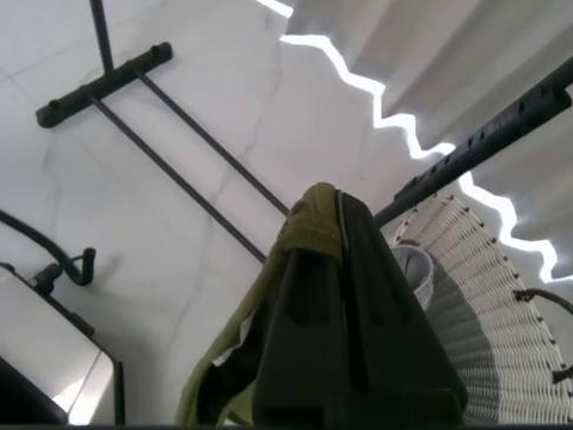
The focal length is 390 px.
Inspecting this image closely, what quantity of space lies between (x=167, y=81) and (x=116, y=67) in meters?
0.14

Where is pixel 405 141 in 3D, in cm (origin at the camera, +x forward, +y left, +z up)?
(129.6, -40.5, 25.0)

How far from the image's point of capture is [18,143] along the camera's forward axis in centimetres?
92.4

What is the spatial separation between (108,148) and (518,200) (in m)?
1.25

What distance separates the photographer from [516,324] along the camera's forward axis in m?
0.64

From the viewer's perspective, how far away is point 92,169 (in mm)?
953

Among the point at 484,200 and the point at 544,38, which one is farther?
the point at 484,200

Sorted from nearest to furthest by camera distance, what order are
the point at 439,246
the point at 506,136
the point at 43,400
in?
the point at 506,136 → the point at 43,400 → the point at 439,246

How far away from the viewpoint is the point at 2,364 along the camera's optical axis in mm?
559

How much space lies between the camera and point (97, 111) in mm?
1010

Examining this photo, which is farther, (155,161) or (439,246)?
(155,161)

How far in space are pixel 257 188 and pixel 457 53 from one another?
659 mm

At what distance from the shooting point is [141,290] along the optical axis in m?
0.89

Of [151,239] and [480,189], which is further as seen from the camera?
[480,189]

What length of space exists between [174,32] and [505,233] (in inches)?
49.15

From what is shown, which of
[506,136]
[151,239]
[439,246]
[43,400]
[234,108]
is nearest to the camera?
[506,136]

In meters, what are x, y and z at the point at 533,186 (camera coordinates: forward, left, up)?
(1.176, -0.778, 0.089)

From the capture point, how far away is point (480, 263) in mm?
693

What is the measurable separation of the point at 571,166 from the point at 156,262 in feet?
3.79

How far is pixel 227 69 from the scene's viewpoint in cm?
118.5

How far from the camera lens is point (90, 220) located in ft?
2.98

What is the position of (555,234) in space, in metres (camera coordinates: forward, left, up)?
(1.211, -0.878, -0.064)

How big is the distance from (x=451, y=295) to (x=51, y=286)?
2.451 ft
